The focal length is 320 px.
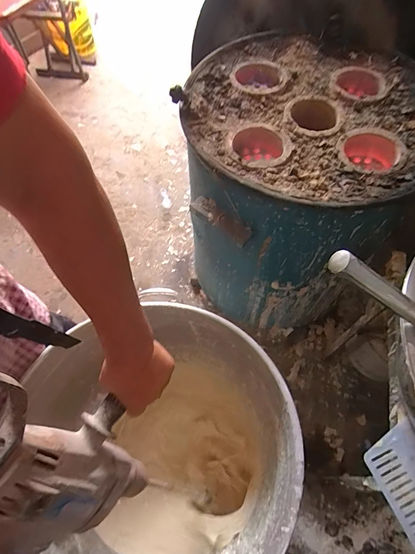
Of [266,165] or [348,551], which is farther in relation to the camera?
[348,551]

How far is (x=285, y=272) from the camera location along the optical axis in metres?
0.784

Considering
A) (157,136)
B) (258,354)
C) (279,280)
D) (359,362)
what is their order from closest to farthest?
1. (258,354)
2. (279,280)
3. (359,362)
4. (157,136)

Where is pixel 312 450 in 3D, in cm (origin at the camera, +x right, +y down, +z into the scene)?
(33.2, 54.7, 98.8)

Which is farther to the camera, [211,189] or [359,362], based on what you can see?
[359,362]

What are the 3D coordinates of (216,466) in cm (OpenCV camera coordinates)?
(2.7, 53.3, 88.7)

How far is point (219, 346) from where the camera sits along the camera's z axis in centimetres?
75.5

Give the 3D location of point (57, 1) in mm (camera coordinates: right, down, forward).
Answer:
(-739, -1363, 1691)

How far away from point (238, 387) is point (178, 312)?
351mm

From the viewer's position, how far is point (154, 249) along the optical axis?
4.437ft

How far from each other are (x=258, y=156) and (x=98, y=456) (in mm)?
646

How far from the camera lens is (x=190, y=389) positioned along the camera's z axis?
98.6cm

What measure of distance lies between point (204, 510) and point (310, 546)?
0.331m

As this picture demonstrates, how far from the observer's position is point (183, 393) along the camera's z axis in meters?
0.992

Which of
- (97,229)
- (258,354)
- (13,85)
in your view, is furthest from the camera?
(258,354)

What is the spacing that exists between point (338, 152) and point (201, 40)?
30.42 inches

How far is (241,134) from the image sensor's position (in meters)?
0.741

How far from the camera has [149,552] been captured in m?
0.748

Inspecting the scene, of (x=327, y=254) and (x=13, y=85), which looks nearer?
(x=13, y=85)

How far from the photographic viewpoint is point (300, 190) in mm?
612

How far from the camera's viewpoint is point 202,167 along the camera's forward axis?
0.693 meters

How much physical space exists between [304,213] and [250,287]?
0.347 metres

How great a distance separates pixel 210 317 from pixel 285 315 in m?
0.456
